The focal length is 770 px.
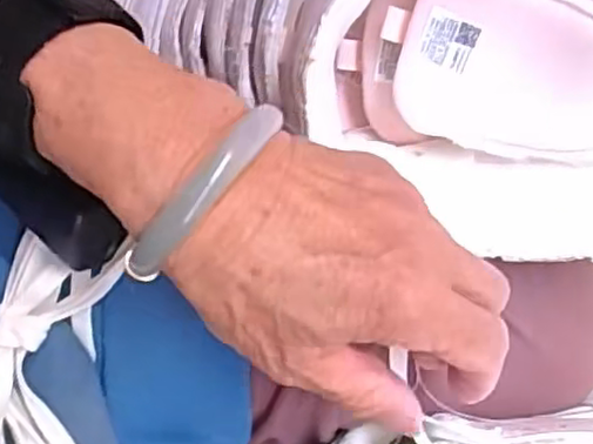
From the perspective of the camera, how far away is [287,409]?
342mm

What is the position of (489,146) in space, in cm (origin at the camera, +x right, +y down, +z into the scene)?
(8.6, -3.4, 33.6)

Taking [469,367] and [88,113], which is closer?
[88,113]

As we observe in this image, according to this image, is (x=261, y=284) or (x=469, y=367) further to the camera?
(x=469, y=367)

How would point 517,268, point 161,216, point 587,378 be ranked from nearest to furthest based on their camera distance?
point 161,216, point 517,268, point 587,378

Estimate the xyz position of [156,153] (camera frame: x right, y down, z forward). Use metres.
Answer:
(-0.039, -0.019, 0.222)

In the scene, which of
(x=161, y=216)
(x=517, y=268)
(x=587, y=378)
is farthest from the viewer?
(x=587, y=378)

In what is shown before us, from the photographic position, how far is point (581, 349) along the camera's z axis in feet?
1.06

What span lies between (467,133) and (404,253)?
0.420 feet

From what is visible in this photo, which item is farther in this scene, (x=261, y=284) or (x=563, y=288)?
(x=563, y=288)

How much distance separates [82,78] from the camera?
0.23 meters

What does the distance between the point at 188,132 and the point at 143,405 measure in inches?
5.61

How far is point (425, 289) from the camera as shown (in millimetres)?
227

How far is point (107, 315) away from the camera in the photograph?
319 millimetres

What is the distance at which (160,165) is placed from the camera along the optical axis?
221 millimetres

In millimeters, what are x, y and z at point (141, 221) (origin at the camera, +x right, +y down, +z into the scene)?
(-44, 0, 226)

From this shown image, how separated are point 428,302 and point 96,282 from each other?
0.14 m

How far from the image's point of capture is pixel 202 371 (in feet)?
1.08

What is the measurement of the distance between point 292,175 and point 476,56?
0.469 feet

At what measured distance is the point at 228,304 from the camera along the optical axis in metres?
0.23

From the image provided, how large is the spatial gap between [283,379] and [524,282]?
0.365 feet

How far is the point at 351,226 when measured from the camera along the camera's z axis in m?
0.23

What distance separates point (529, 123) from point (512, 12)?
4.9cm
